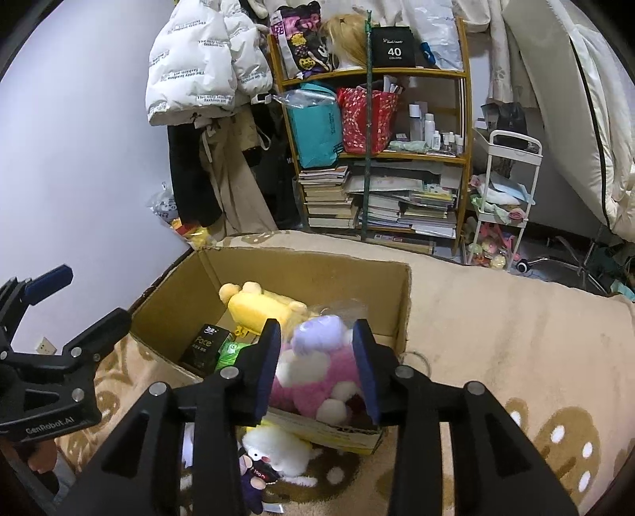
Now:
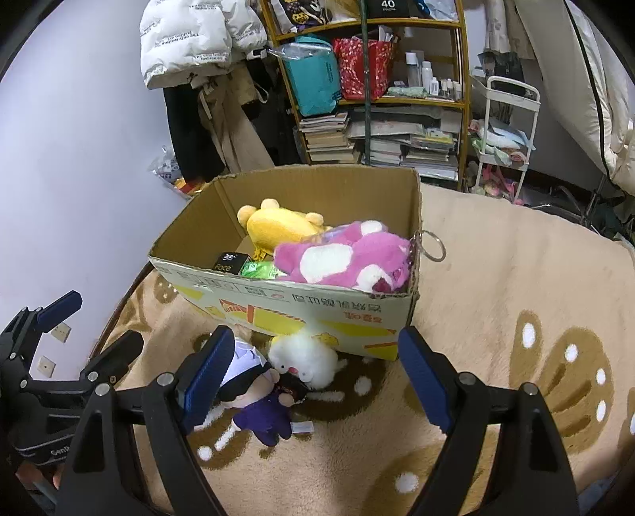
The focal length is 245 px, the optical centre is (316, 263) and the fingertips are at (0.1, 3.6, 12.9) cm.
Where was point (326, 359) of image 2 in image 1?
[299, 451]
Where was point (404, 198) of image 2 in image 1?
[394, 292]
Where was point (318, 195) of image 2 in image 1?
[304, 280]
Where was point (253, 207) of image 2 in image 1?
[236, 286]
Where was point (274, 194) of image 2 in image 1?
[259, 275]
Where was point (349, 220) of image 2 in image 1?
[335, 307]
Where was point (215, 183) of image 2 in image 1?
[199, 253]
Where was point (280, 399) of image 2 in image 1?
[252, 483]
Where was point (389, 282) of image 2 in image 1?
[364, 400]
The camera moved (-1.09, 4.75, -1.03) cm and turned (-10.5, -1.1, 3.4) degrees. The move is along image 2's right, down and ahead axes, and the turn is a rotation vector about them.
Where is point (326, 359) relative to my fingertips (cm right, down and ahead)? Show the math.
Match in image 1: (299, 451)
Lens distortion: too large to triangulate
Depth ≈ 19.6 cm
Right of the camera ≈ 0.9 cm
Down from the camera ≈ 8.1 cm
From the fingertips = (right, down, depth) - fingertips = (0.9, 8.1, 19.6) - (0.1, 3.6, 12.9) = (0.8, 4.5, 6.7) cm
Between the fingers? no
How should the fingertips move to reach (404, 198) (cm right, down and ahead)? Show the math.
Match in image 1: (394, 292)
Lens distortion: too large to triangulate
Depth ≈ 23.3 cm
Right of the camera ≈ 9.0 cm
Down from the camera ≈ -6.6 cm
From the fingertips = (right, down, depth) - fingertips = (9.0, -6.6, 23.3) - (0.1, 3.6, 12.9) = (8.9, -10.2, 10.4) cm
Between the fingers? no
